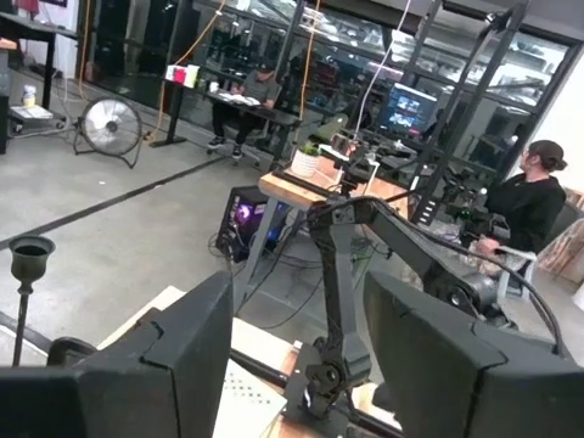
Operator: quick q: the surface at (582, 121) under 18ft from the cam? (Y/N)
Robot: Y.
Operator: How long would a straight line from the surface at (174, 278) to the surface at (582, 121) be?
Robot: Approx. 13ft.
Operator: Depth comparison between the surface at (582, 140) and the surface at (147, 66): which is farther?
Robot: The surface at (147, 66).
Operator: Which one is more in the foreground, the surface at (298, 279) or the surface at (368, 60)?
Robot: The surface at (298, 279).
